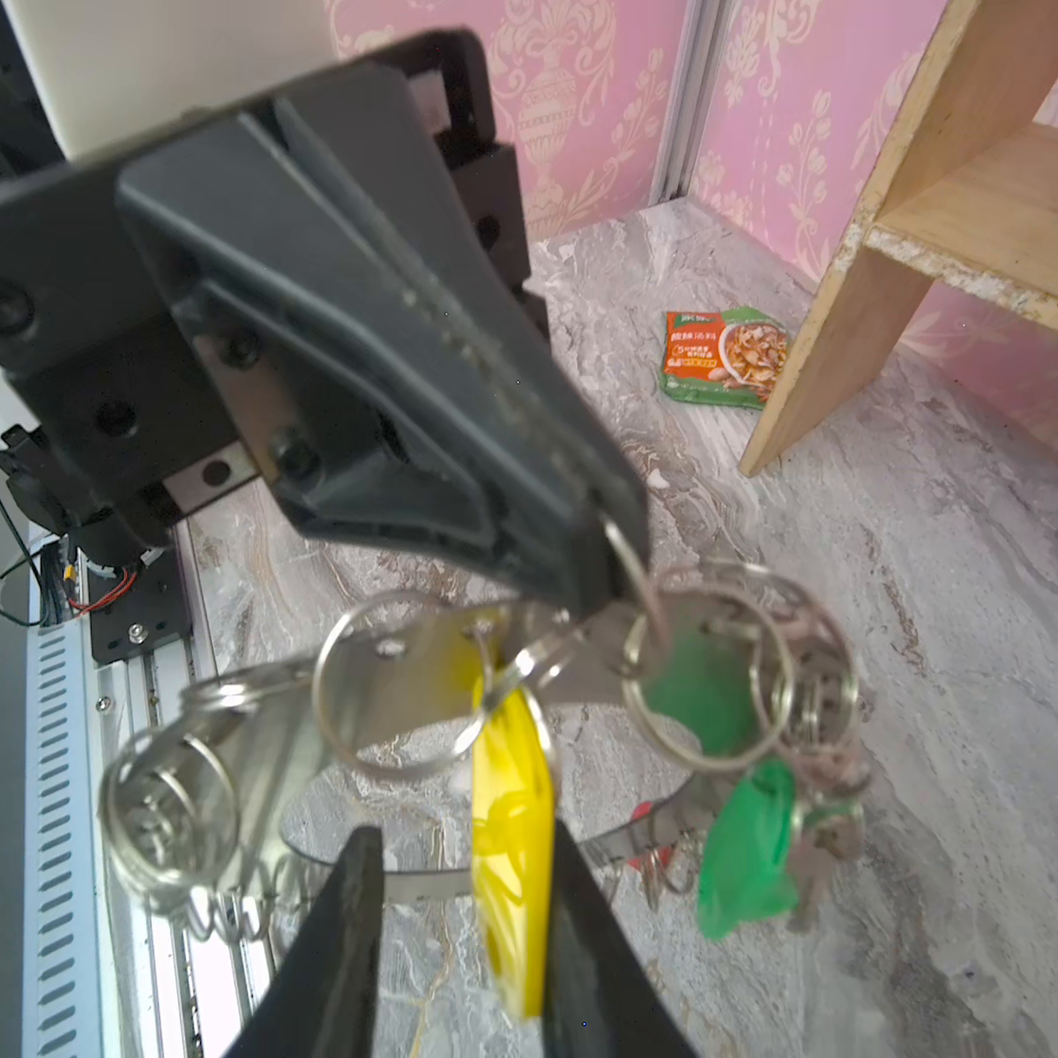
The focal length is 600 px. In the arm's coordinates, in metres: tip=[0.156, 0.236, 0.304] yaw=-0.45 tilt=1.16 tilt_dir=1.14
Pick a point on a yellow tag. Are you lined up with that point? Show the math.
Yellow tag: pixel (512, 769)
Where the gripper would land if it went straight down: (470, 986)
Offset right in the image ≈ 0.009 m
Offset up in the image ≈ 0.006 m
Image right, in the arm's axes = (cos(yaw), sin(yaw)) = (cos(-0.45), sin(-0.45)) = (0.900, -0.435)
Image up, in the arm's axes = (-sin(yaw), cos(yaw)) = (0.435, 0.900)
Move = offset right * image right + offset up * image up = 0.009 * (0.900, -0.435) + 0.006 * (0.435, 0.900) = (0.011, 0.001) m
Target = tip + move = (0.156, 0.236) + (0.011, 0.001) = (0.167, 0.237) m
Length of the move = sqrt(0.011^2 + 0.001^2) = 0.011 m
Lined up (within 0.02 m)? 0.011 < 0.02, so yes
